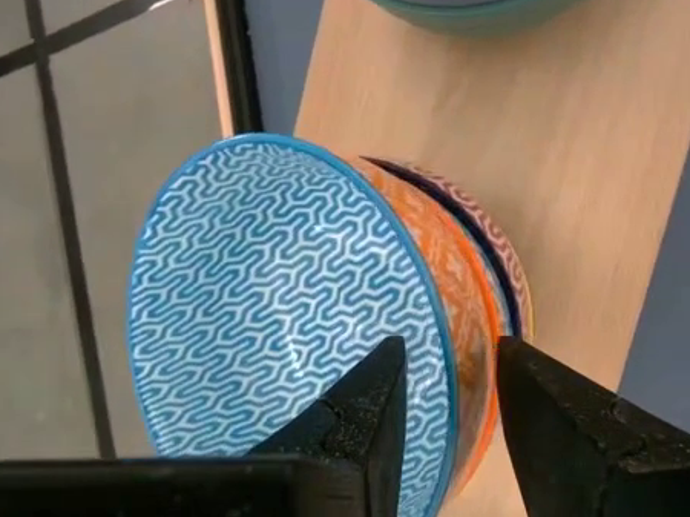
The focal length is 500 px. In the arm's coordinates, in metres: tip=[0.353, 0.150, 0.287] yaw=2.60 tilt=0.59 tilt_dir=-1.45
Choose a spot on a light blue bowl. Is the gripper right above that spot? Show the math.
Light blue bowl: at (281, 276)
Spot straight below the gripper: (459, 357)
Error right in the picture ~ -0.070 m
Error up in the picture ~ 0.023 m
Picture right, in the arm's axes = (cos(yaw), sin(yaw)) = (cos(2.60), sin(2.60)) = (-0.857, 0.516)
Picture up, in the arm's axes = (-sin(yaw), cos(yaw)) = (-0.516, -0.857)
Move = error right * picture right + error up * picture up = -0.070 * (-0.857, 0.516) + 0.023 * (-0.516, -0.857) = (0.048, -0.056) m
New position = tip + move = (0.353, 0.150) + (0.048, -0.056) = (0.401, 0.094) m
Length of the move = sqrt(0.048**2 + (-0.056)**2) = 0.074 m
Lined up (within 0.02 m)? 0.074 >= 0.02, so no
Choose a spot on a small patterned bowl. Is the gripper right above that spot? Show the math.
Small patterned bowl: at (460, 206)
Spot straight below the gripper: (459, 357)
Error right in the picture ~ -0.009 m
Error up in the picture ~ 0.044 m
Picture right, in the arm's axes = (cos(yaw), sin(yaw)) = (cos(2.60), sin(2.60)) = (-0.857, 0.516)
Picture up, in the arm's axes = (-sin(yaw), cos(yaw)) = (-0.516, -0.857)
Move = error right * picture right + error up * picture up = -0.009 * (-0.857, 0.516) + 0.044 * (-0.516, -0.857) = (-0.015, -0.042) m
New position = tip + move = (0.353, 0.150) + (-0.015, -0.042) = (0.338, 0.108) m
Length of the move = sqrt((-0.015)**2 + (-0.042)**2) = 0.045 m
Lined up (within 0.02 m)? 0.045 >= 0.02, so no
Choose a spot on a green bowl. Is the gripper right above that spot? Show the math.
Green bowl: at (502, 16)
Spot straight below the gripper: (459, 357)
Error right in the picture ~ 0.000 m
Error up in the picture ~ 0.124 m
Picture right, in the arm's axes = (cos(yaw), sin(yaw)) = (cos(2.60), sin(2.60)) = (-0.857, 0.516)
Picture up, in the arm's axes = (-sin(yaw), cos(yaw)) = (-0.516, -0.857)
Move = error right * picture right + error up * picture up = 0.000 * (-0.857, 0.516) + 0.124 * (-0.516, -0.857) = (-0.064, -0.106) m
New position = tip + move = (0.353, 0.150) + (-0.064, -0.106) = (0.289, 0.044) m
Length of the move = sqrt((-0.064)**2 + (-0.106)**2) = 0.124 m
Lined up (within 0.02 m)? 0.124 >= 0.02, so no
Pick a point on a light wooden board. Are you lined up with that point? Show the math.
Light wooden board: at (546, 114)
Spot straight below the gripper: (459, 357)
Error right in the picture ~ 0.009 m
Error up in the picture ~ 0.106 m
Picture right, in the arm's axes = (cos(yaw), sin(yaw)) = (cos(2.60), sin(2.60)) = (-0.857, 0.516)
Picture up, in the arm's axes = (-sin(yaw), cos(yaw)) = (-0.516, -0.857)
Move = error right * picture right + error up * picture up = 0.009 * (-0.857, 0.516) + 0.106 * (-0.516, -0.857) = (-0.062, -0.086) m
New position = tip + move = (0.353, 0.150) + (-0.062, -0.086) = (0.291, 0.064) m
Length of the move = sqrt((-0.062)**2 + (-0.086)**2) = 0.106 m
Lined up (within 0.02 m)? 0.106 >= 0.02, so no
